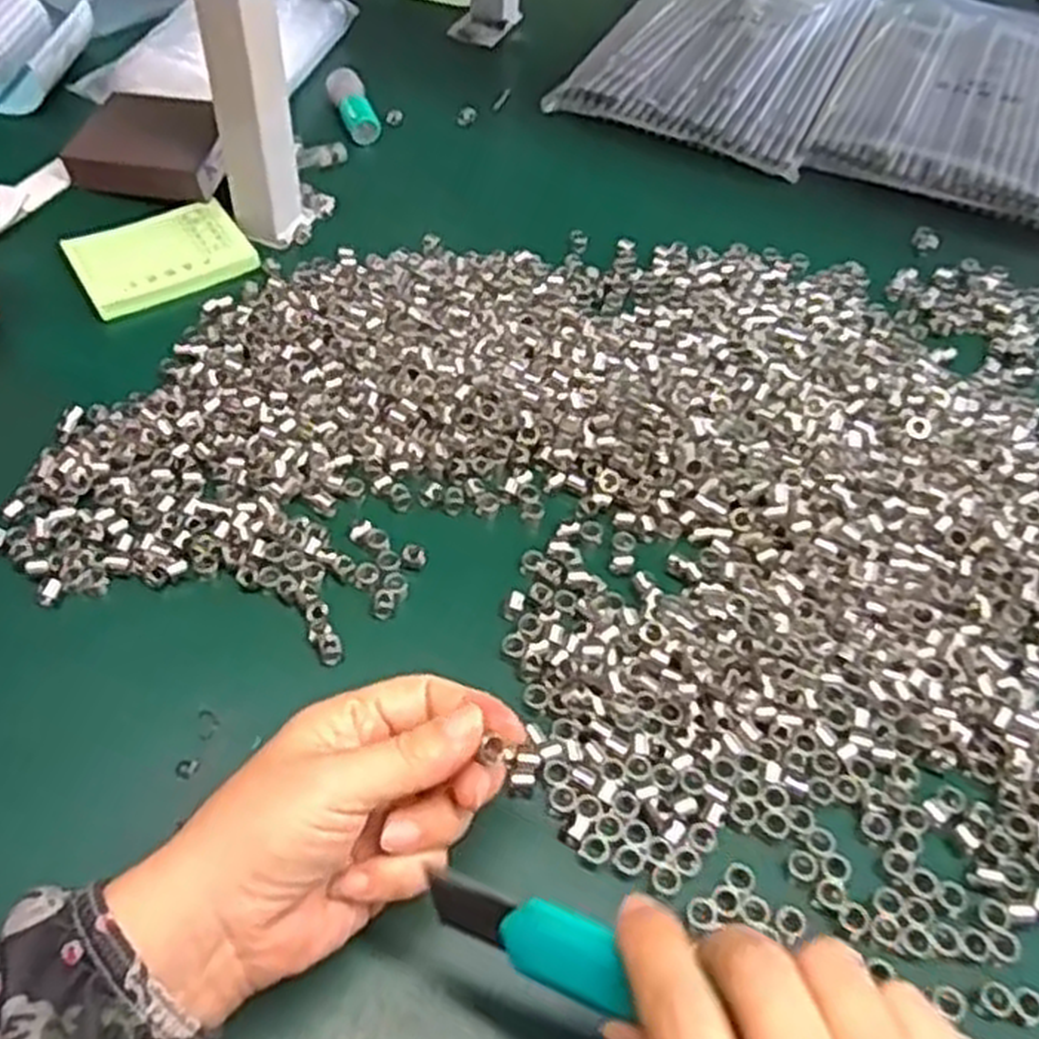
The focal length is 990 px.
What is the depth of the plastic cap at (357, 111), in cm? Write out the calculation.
Edge pixels: (336, 69), (370, 146)
Physical span ≈ 5.8 cm
Span in pixels = √((370 − 336)² + (146 − 69)²) = 84 px
Distance from the camera = focal length × physical span / span in pixels = 990 × 5.8 / 84 = 68.4 cm
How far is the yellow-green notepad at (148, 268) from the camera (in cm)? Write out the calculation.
Edge pixels: (80, 284), (243, 233)
Physical span ≈ 10.0 cm
Span in pixels = √((243 − 80)² + (284 − 233)²) = 171 px
Distance from the camera = focal length × physical span / span in pixels = 990 × 10.0 / 171 = 57.9 cm
